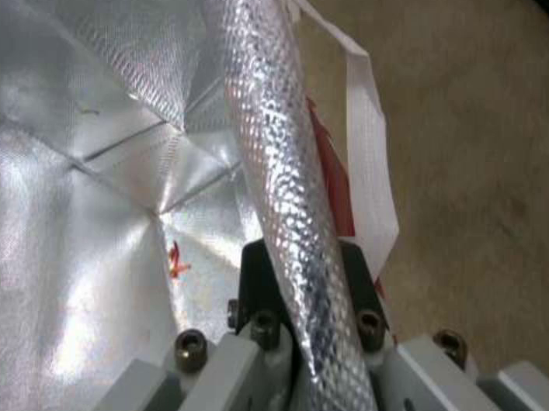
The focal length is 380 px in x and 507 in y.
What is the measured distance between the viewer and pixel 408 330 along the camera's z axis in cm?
71.6

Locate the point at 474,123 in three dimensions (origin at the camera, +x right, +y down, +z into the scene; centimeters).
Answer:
(46.3, -14.2, 88.5)

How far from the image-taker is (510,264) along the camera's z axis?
73.4 centimetres

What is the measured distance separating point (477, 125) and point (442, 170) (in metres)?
0.127

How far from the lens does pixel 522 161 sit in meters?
0.822

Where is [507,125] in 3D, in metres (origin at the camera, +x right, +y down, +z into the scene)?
(0.527, -0.136, 0.866)

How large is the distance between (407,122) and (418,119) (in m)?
0.026

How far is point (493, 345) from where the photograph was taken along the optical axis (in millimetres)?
679

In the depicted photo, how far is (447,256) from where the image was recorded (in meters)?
0.765

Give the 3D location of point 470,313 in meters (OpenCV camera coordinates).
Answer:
(0.368, 0.153, 0.710)

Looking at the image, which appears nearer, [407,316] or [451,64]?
[407,316]

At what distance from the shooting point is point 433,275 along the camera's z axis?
75.4 cm

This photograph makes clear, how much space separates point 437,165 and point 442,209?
0.089m

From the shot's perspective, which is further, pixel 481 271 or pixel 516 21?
pixel 516 21

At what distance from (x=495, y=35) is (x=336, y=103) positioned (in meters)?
0.422

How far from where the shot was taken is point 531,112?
0.867 metres

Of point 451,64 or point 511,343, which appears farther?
point 451,64

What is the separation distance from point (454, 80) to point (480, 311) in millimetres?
455

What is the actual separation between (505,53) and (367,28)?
0.350 meters

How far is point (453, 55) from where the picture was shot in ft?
3.225

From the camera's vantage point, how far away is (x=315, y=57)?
1086mm
